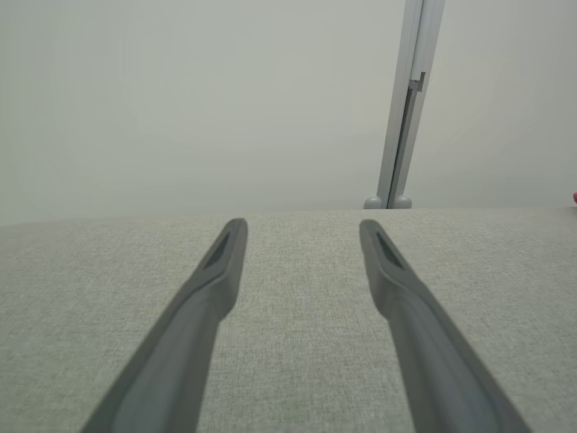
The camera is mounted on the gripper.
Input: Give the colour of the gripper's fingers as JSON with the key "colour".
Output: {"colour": "grey"}
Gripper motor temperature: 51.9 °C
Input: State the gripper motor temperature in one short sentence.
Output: The gripper motor temperature is 51.9 °C.
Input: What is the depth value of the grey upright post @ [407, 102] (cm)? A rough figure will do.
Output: approx. 58 cm
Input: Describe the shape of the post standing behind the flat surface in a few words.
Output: Long, straight and narrow.
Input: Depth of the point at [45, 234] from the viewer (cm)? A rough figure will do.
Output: approx. 34 cm
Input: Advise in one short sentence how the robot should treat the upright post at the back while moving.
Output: Keep the gripper clear of the post so it doesn't get bumped.
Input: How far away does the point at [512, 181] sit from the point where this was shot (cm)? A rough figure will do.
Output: approx. 65 cm
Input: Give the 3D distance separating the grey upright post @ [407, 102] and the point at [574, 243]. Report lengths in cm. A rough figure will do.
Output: approx. 40 cm
